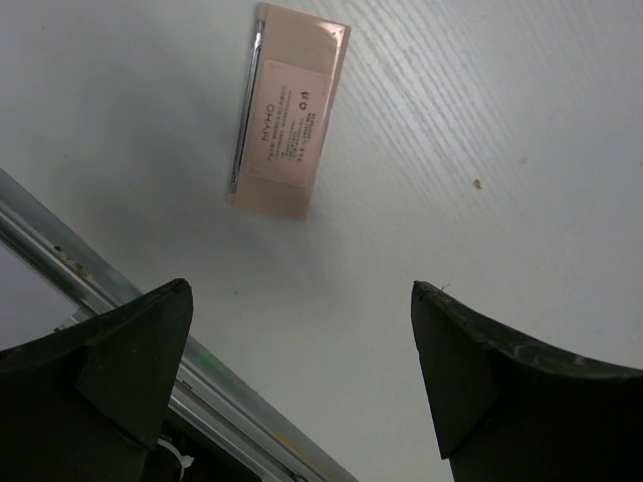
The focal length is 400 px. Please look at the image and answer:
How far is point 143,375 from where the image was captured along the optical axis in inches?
4.28

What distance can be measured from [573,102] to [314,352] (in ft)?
0.727

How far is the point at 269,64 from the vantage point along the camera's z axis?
0.196m

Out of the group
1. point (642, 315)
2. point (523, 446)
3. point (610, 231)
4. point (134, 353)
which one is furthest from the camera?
point (642, 315)

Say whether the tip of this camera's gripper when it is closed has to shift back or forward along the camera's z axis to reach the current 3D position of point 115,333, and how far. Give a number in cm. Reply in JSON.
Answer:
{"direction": "back", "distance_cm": 5.6}

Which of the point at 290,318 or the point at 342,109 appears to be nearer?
the point at 342,109

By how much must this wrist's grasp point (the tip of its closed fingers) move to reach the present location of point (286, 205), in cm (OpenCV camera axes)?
(-1.0, -3.9, 7.6)

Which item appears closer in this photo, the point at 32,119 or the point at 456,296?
the point at 32,119

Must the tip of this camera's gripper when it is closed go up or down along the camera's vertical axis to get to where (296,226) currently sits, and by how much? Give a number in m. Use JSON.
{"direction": "up", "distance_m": 0.028}

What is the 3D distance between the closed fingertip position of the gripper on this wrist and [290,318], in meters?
0.122

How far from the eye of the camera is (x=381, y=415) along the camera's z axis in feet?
1.004

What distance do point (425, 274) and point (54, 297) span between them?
0.775ft

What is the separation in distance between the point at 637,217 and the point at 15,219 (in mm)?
385

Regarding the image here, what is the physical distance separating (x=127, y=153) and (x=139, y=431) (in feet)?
0.528

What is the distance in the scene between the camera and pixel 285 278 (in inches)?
10.00

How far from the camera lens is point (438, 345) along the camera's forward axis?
0.376 feet

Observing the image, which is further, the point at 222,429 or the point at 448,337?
the point at 222,429

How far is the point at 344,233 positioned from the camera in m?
0.244

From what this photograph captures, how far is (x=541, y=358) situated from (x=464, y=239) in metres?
0.185

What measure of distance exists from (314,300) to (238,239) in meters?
0.065

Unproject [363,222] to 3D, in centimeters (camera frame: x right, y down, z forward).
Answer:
(3.0, -1.4, 24.1)

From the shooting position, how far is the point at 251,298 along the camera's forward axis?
25.9 centimetres

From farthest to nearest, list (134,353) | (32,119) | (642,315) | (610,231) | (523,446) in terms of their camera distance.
(642,315) > (610,231) > (32,119) > (134,353) > (523,446)

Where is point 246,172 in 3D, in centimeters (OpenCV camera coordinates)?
(-3.7, -4.0, 21.6)

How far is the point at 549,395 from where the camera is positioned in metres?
0.060

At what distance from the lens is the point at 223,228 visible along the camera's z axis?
0.238 m

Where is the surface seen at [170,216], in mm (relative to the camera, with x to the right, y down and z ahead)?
(-85, -17, 233)
